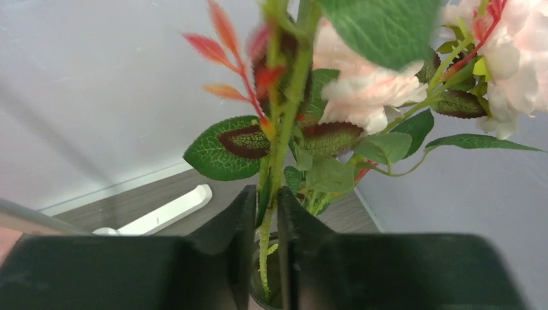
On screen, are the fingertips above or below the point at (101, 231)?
Above
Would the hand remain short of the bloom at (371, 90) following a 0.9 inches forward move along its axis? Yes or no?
No
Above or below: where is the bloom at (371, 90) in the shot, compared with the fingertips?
Above
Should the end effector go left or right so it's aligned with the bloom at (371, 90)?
right
